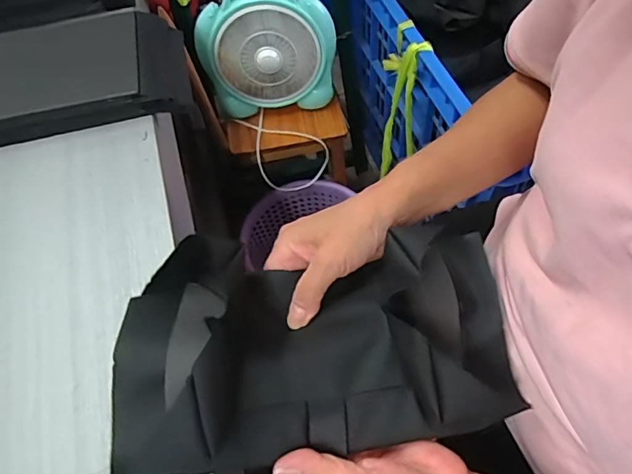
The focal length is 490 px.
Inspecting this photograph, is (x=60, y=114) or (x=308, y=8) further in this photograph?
(x=308, y=8)

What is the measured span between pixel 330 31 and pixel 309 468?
0.735 meters

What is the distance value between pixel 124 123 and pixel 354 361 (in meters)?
0.372

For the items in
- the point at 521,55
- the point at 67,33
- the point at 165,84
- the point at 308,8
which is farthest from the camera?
the point at 308,8

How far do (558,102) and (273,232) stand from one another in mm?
806

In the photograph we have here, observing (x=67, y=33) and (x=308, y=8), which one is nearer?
(x=67, y=33)

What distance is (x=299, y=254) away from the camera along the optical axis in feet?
1.268

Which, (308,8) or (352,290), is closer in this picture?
(352,290)

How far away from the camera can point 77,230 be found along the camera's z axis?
494 millimetres

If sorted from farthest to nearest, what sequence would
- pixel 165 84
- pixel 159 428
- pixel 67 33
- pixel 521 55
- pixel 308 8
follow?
pixel 308 8
pixel 165 84
pixel 67 33
pixel 521 55
pixel 159 428

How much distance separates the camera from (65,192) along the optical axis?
523 mm

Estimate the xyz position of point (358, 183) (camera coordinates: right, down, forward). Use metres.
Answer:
(0.122, -0.152, 1.397)

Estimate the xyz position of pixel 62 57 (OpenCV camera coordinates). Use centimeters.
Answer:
(-32.6, -23.2, 64.7)

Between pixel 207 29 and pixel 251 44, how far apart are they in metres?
0.075

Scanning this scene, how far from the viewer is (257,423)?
13.52 inches

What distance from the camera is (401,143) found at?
41.73 inches

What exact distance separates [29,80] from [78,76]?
57 mm

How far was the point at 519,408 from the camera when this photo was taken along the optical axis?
1.118ft

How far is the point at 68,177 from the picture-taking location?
1.736 feet

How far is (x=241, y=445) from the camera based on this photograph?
0.339 m

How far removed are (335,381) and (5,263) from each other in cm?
34.9

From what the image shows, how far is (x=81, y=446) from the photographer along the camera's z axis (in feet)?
1.295

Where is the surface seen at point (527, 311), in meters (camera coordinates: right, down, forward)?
(0.154, 0.054, 0.354)
